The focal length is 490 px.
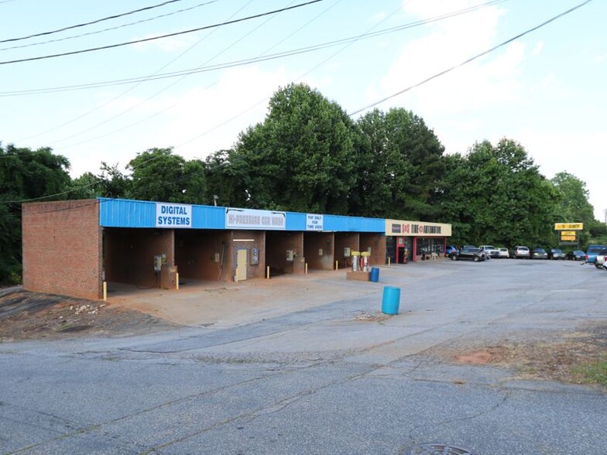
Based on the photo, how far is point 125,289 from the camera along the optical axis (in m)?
24.1

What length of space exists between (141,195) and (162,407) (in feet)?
145

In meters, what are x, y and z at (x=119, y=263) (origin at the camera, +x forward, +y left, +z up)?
(27.39, 10.36, -2.03)

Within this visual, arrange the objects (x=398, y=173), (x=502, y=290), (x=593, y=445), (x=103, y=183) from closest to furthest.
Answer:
1. (x=593, y=445)
2. (x=502, y=290)
3. (x=103, y=183)
4. (x=398, y=173)

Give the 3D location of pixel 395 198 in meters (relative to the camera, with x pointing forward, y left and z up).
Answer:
(66.94, -12.64, 4.00)

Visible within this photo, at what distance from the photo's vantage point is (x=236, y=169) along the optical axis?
48.6m

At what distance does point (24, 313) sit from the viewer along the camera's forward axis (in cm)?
1994

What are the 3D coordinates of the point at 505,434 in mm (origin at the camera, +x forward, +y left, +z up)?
(5039, -2099, -2147)

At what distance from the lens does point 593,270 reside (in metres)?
37.5

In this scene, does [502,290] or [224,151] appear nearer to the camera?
[502,290]

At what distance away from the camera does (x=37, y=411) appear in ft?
20.7

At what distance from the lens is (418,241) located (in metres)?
52.3

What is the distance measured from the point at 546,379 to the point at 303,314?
11.5 m

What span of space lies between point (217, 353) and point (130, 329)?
656 centimetres

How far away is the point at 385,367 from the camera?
826 cm

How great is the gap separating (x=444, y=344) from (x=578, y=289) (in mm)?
15128

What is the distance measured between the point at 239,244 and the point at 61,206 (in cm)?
962

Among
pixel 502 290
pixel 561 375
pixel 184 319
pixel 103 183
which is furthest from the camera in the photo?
pixel 103 183

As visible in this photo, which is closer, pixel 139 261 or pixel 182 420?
pixel 182 420

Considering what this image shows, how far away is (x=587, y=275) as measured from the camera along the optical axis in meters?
32.0

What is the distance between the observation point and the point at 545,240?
2793 inches

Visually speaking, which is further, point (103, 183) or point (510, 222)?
point (510, 222)

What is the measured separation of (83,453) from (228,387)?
2.73 m
